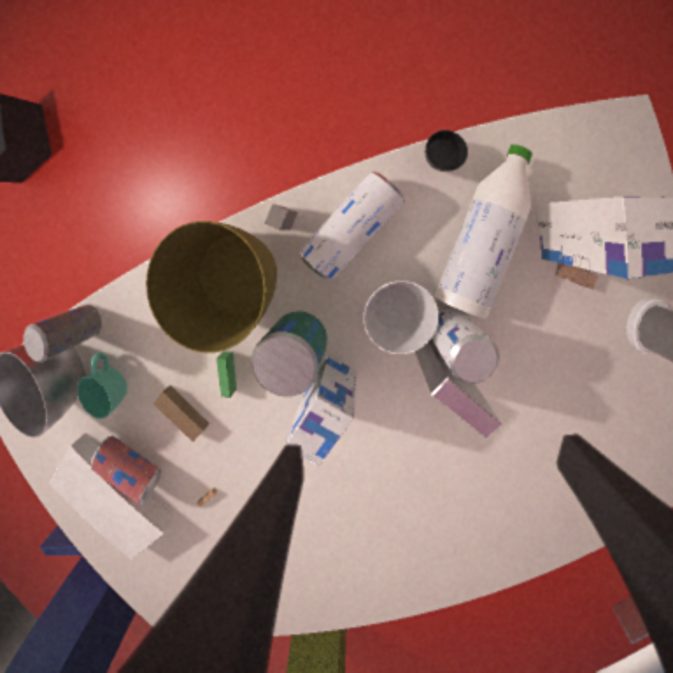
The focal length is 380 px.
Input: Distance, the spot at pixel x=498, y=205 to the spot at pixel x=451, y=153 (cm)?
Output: 10.0 centimetres
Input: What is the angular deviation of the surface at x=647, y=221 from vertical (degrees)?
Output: 90°
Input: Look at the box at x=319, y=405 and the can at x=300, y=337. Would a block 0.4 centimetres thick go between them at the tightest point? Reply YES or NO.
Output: YES
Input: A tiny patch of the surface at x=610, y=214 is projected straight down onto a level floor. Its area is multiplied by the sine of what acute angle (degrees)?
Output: 0°
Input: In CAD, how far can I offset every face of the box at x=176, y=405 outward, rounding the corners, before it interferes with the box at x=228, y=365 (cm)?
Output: 6.9 centimetres
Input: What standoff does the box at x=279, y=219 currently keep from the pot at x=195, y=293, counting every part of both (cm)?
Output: 1.9 centimetres
